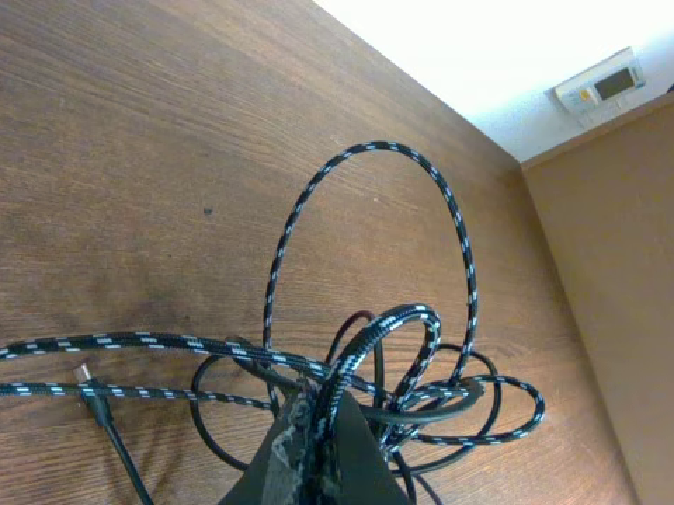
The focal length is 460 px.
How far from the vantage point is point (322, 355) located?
324 millimetres

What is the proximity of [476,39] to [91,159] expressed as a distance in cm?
56.6

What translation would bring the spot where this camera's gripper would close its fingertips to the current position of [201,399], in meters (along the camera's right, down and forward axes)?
(-0.069, 0.043, 0.142)

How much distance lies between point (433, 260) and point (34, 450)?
0.41m

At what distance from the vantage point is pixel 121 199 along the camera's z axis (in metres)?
0.25

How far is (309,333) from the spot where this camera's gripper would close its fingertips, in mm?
229

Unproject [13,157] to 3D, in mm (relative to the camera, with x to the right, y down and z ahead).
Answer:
(-153, -45, 211)

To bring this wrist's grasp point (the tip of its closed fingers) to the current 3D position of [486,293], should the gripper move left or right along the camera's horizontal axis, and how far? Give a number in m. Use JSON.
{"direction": "right", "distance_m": 0.198}

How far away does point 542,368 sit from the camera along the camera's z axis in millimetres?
664

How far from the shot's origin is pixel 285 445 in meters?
0.07

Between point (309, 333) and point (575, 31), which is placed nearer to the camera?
point (309, 333)

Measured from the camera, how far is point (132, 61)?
11.29 inches

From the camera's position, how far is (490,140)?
89.7 centimetres

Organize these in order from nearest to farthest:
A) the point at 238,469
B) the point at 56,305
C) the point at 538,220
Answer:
1. the point at 56,305
2. the point at 238,469
3. the point at 538,220

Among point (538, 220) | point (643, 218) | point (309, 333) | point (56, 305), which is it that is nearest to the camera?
point (56, 305)

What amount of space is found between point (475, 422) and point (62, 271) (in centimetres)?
39.9

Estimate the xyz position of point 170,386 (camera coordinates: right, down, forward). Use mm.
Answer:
(-85, 69, 232)

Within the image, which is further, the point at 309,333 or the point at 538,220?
the point at 538,220

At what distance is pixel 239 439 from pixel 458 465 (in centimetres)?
24.3

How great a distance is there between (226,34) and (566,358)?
0.72m

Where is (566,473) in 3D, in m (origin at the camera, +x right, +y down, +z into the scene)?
(0.300, 0.290, 0.596)

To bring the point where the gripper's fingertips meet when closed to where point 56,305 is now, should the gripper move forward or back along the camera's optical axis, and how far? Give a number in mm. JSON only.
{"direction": "forward", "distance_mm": 109}

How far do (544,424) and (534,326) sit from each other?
0.16m

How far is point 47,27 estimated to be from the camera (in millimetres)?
248

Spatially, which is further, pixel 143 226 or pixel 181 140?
pixel 181 140

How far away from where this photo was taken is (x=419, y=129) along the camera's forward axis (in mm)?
626

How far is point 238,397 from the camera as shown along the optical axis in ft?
0.83
